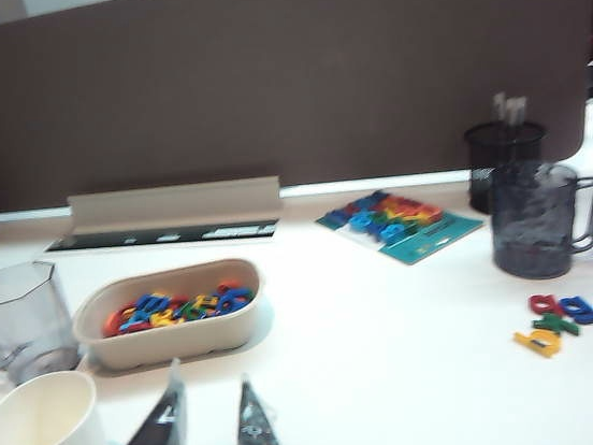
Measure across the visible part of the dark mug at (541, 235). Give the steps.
Real span ≈ 11.5 cm
Edges: (541, 161), (541, 277)
Span in pixels = 277 - 161 = 116 px
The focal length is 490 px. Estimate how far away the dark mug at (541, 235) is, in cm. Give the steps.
Distance from the camera = focal length · real span / span in pixels = 490 · 11.5 / 116 = 48.6 cm
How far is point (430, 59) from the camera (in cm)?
65.0
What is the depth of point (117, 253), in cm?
71.3
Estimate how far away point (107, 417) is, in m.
0.414
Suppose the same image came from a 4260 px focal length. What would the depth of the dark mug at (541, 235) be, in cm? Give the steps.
Distance from the camera = focal length · real span / span in pixels = 4260 · 11.5 / 116 = 422.3 cm
